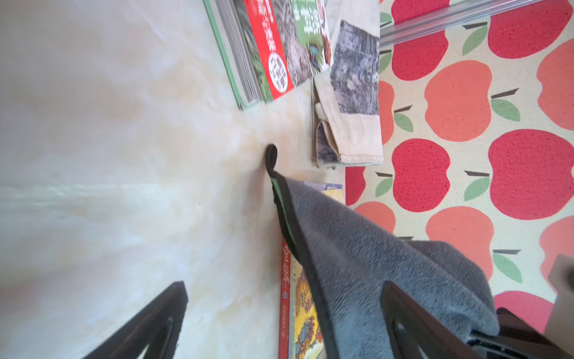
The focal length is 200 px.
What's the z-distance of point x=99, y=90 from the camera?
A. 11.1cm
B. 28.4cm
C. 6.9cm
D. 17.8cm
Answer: A. 11.1cm
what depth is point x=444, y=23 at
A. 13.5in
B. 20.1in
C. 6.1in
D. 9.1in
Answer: B. 20.1in
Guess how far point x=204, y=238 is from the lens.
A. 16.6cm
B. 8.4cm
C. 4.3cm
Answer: A. 16.6cm
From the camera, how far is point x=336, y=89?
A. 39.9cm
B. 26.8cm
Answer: A. 39.9cm
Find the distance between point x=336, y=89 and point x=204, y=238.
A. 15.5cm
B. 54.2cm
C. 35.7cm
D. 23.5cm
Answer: C. 35.7cm
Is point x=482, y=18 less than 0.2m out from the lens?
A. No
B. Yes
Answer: A. No
